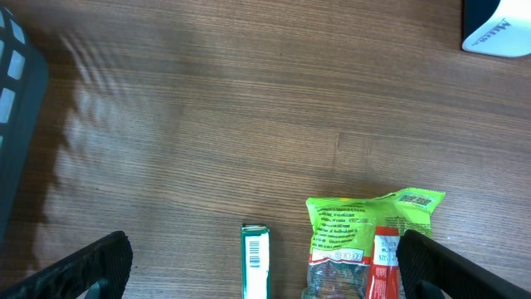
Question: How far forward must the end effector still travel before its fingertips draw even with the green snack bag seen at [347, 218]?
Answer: 118 mm

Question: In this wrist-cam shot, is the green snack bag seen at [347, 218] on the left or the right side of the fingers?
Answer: right

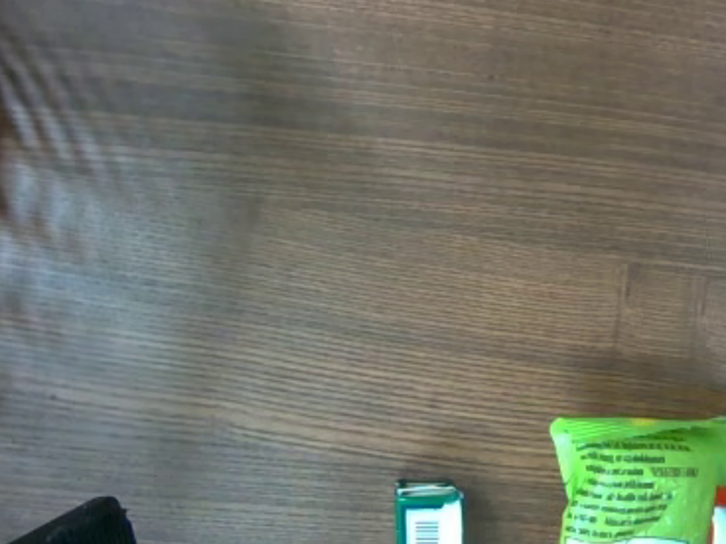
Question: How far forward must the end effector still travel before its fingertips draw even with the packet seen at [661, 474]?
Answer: 117 mm

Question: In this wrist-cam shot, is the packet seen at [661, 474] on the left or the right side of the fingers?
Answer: right

